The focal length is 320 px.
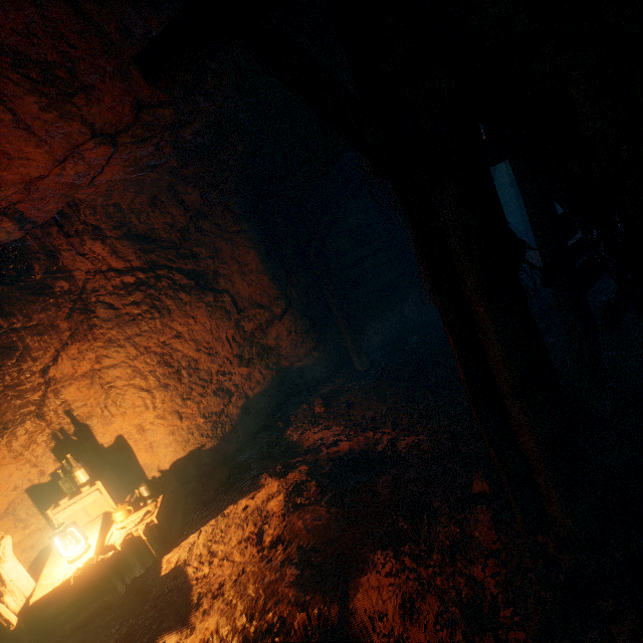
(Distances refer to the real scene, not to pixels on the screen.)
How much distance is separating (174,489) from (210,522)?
1.00 meters

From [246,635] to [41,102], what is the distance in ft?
14.3

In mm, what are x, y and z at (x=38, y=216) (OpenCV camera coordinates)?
(-3756, -1394, 4270)

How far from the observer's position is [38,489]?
4.84 m

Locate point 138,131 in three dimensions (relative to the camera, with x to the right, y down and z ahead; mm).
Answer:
(-1806, -1875, 3166)

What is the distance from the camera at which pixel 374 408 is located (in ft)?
17.4

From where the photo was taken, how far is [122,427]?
5277mm

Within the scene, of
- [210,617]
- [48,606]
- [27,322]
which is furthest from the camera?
[27,322]

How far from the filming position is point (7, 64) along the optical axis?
2035 mm

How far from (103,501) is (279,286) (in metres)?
4.36

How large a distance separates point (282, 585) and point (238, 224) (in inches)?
200

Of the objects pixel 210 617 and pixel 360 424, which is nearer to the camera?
pixel 210 617

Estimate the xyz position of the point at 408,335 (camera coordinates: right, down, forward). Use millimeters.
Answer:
(2086, 326, 7719)

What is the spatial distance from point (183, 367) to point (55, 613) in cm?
322

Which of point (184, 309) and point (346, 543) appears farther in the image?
point (184, 309)

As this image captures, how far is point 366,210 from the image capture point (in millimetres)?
7551

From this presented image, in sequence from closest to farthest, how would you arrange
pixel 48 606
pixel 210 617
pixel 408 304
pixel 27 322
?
pixel 210 617 → pixel 48 606 → pixel 27 322 → pixel 408 304

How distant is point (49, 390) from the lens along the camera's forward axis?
4930mm

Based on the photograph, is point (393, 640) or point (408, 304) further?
point (408, 304)

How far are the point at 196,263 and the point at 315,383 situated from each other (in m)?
3.56

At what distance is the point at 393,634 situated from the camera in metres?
2.27

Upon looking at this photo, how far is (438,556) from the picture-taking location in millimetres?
2646

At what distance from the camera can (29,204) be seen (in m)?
3.89
